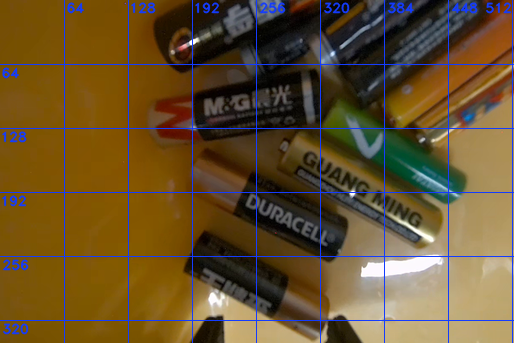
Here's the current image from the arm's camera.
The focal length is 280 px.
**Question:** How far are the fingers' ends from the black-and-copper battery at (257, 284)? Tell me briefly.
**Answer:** 0.7 inches away.

